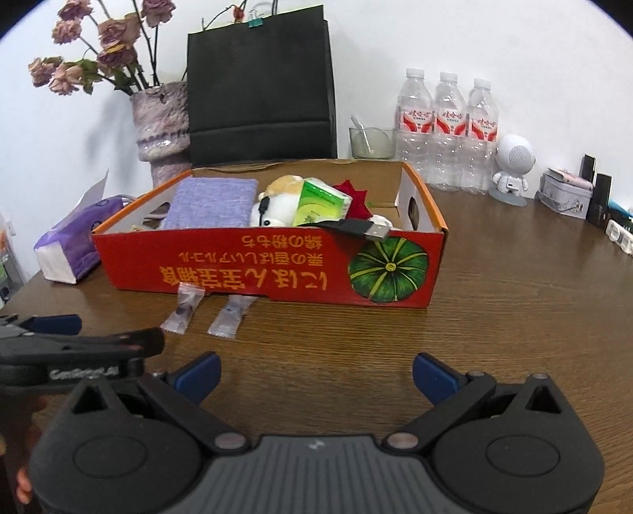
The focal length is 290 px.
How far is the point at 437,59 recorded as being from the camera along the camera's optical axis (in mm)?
391

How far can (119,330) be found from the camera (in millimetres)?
226

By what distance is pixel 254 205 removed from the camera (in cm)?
31.3

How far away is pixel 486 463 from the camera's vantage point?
0.141ft

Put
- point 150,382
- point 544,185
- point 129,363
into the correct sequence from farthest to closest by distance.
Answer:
1. point 544,185
2. point 129,363
3. point 150,382

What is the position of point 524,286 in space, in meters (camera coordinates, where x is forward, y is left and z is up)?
(0.251, -0.216, -0.001)

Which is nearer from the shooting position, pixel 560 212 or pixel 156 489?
pixel 156 489

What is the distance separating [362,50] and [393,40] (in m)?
0.063

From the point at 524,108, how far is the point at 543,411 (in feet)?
2.041

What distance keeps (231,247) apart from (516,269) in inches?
11.66

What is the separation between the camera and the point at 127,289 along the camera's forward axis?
27.5cm

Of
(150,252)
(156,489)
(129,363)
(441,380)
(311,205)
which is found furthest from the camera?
(311,205)

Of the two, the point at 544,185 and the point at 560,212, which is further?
the point at 544,185

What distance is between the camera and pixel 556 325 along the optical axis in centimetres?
20.1

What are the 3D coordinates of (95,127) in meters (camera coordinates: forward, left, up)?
(0.560, 0.618, 0.443)

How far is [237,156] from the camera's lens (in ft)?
1.519

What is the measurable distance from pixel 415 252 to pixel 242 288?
0.467 ft

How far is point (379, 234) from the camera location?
0.561ft

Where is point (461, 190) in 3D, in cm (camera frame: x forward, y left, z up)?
(50.2, -28.2, 18.5)

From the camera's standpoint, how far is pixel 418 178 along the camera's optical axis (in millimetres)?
298

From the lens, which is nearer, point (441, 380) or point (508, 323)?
point (441, 380)

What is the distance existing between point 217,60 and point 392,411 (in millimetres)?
546

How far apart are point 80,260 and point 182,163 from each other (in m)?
0.305
